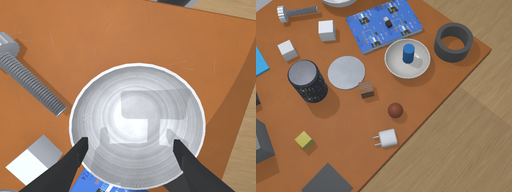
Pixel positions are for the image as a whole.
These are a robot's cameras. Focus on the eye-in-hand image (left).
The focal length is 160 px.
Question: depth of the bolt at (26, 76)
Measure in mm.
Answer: 191

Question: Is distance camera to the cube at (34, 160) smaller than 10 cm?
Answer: nope

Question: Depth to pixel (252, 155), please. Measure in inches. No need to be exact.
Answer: 42

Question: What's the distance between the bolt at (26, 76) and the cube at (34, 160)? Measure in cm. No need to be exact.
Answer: 11

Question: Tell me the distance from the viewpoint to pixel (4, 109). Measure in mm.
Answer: 231

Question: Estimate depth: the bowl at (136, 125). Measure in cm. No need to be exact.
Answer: 23

